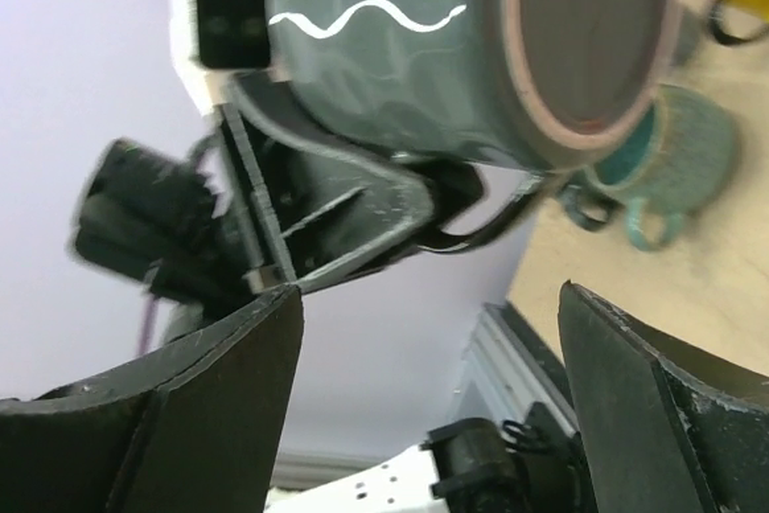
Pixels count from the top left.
What advance is still needed to bring the fingertips level with the mug at pixel (x=670, y=168)? Roughly is fine. 21cm
is the mug at pixel (x=670, y=168) on the gripper's right side
Return a boolean. true
